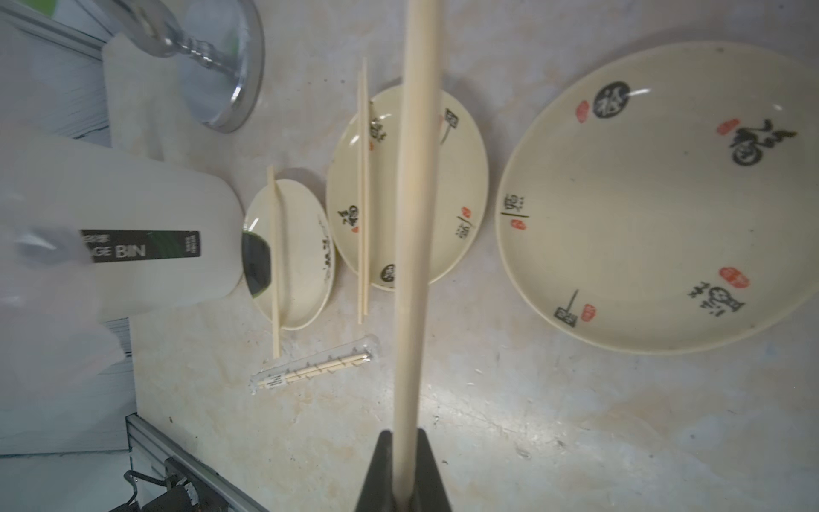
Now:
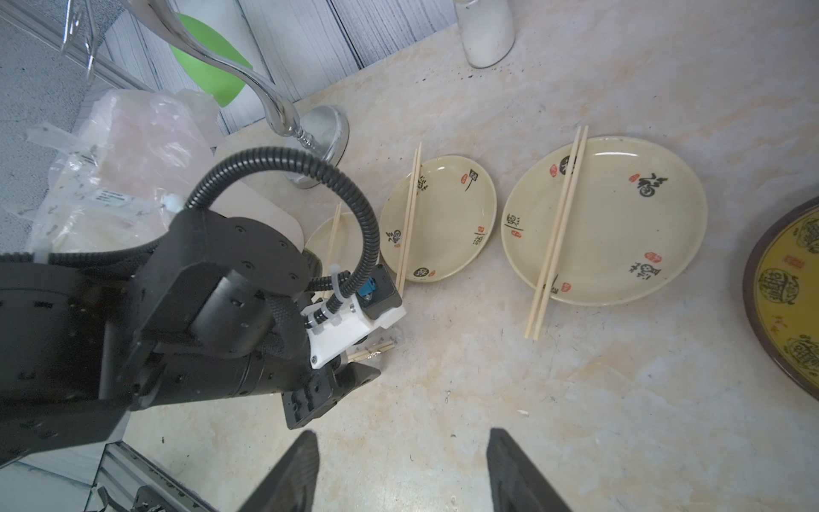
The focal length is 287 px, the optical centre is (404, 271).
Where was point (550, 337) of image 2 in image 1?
[560, 371]
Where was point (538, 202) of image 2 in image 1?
[554, 170]
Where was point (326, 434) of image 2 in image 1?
[315, 439]
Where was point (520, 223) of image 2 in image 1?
[524, 206]
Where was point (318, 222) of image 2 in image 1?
[254, 187]
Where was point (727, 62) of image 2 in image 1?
out of view
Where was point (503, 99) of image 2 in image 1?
out of view
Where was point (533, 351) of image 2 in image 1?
[538, 385]
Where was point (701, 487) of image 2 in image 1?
out of view
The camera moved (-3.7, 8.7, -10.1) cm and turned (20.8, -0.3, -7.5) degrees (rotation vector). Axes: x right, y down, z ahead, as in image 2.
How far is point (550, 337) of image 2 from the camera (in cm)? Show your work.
Match in image 1: (560, 371)
Lens distortion: small
Corrected for the turn = (560, 371) rotated by (-20.8, 0.3, 7.5) degrees = (576, 540)
Parallax in y = 540 - 337 = 203 px
Pixels from centre = 540 - 271 = 269 px
Depth = (focal length * move down - pixels from centre * move ahead) / parallax = (287 * 8.7 - 269 * (-10.1)) / 203 = (2496.9 - (-2716.9)) / 203 = 5213.8 / 203 = 25.7 cm
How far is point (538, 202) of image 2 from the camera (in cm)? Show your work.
Match in image 1: (554, 170)
Lens distortion: small
Corrected for the turn = (554, 170) rotated by (-20.8, 0.3, 7.5) degrees = (554, 297)
Parallax in y = 297 - 202 = 95 px
Pixels from centre = 297 - 271 = 26 px
Depth = (focal length * move down - pixels from centre * move ahead) / parallax = (287 * 8.7 - 26 * (-10.1)) / 95 = (2496.9 - (-262.6)) / 95 = 2759.5 / 95 = 29.0 cm
